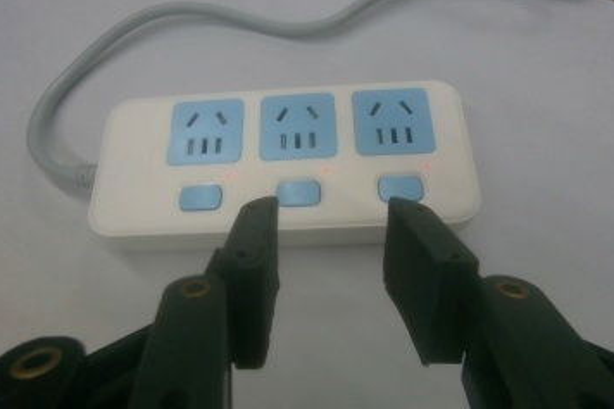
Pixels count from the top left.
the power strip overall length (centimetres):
17
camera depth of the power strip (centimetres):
16
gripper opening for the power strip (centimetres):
7
